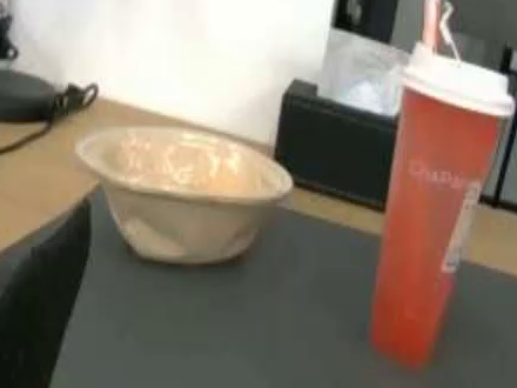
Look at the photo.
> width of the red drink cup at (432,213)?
2.7 inches
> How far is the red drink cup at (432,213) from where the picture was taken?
17.4 inches
